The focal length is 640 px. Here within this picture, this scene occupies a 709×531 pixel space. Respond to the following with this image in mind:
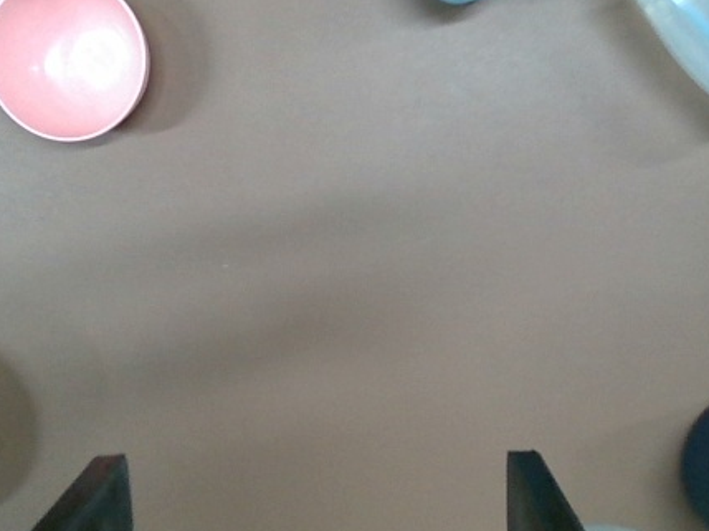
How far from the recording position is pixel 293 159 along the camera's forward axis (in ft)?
1.88

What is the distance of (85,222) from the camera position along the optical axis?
596 millimetres

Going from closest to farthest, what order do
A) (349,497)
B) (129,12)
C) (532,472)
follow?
(532,472) → (129,12) → (349,497)

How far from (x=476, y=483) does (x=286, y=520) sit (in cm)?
19.0

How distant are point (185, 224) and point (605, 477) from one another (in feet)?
1.52

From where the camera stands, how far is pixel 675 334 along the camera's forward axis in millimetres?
586

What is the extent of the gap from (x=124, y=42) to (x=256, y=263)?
8.83 inches

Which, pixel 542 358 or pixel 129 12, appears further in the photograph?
pixel 542 358

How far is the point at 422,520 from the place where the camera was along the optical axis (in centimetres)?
63.7

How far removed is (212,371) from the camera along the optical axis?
0.62 meters

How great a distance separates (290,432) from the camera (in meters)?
0.63

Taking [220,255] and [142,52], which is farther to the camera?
[220,255]

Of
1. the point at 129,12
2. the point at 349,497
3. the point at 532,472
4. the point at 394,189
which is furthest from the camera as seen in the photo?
the point at 349,497

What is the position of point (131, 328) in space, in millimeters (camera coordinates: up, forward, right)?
(-59, 615, -212)

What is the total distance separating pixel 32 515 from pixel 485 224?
1.748 feet

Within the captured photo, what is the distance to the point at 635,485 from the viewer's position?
2.025 feet

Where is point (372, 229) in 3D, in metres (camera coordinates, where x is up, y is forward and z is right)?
(0.034, 0.582, 0.017)

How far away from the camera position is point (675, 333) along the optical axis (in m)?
0.59

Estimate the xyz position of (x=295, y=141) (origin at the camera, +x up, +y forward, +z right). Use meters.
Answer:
(0.111, 0.569, -0.053)

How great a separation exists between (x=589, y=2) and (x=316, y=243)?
0.32m

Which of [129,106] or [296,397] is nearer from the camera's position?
[129,106]

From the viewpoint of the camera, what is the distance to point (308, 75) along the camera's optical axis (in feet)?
1.82

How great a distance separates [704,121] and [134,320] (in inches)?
21.54
